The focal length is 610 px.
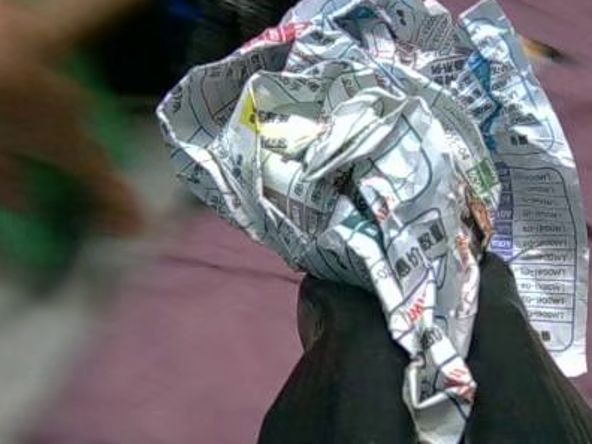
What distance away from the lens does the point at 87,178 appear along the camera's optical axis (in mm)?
1008

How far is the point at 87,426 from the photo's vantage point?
0.38 meters

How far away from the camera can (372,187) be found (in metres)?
0.07

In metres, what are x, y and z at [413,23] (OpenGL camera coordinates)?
(0.021, 0.036, -0.110)

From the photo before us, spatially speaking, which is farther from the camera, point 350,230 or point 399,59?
point 399,59

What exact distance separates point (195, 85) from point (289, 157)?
0.79 inches

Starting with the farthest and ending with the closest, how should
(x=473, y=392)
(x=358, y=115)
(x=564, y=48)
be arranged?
(x=564, y=48), (x=358, y=115), (x=473, y=392)

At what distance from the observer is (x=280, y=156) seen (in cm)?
8.4

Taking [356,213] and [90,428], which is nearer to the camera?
[356,213]

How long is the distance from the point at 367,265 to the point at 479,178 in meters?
0.04

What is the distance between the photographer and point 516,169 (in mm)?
115

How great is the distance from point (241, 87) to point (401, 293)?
45 millimetres

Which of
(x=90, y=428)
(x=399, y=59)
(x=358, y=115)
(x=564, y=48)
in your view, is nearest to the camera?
(x=358, y=115)

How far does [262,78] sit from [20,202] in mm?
977

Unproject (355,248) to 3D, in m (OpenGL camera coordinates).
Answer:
(0.007, -0.003, -0.072)

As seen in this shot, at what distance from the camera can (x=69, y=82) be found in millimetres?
860

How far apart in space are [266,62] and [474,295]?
5.1 centimetres

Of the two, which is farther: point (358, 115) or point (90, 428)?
point (90, 428)

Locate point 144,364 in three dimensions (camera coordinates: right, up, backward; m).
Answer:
(-0.100, -0.095, -0.410)

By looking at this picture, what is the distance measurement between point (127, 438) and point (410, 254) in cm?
34.6

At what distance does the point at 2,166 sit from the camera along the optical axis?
3.074 ft

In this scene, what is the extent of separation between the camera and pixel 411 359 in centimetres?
6.3

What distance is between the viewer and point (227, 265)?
0.48 m
